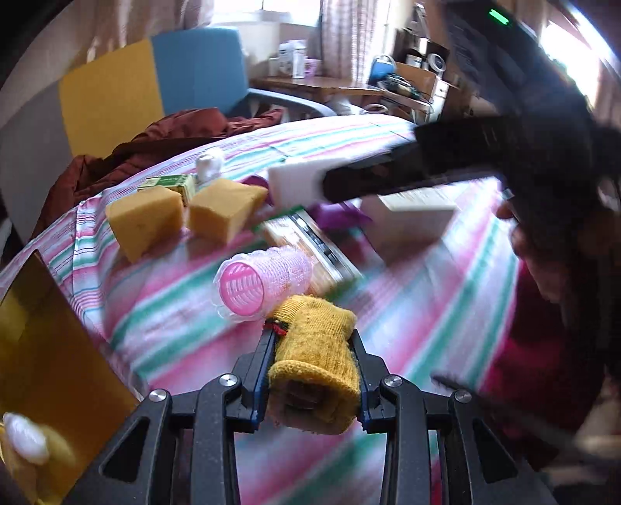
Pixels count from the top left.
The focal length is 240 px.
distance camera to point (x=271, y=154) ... 35.2 centimetres
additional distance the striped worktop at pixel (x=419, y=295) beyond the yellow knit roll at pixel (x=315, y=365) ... 11.6 centimetres
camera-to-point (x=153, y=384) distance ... 12.9 centimetres
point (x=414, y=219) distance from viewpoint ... 21.1 centimetres
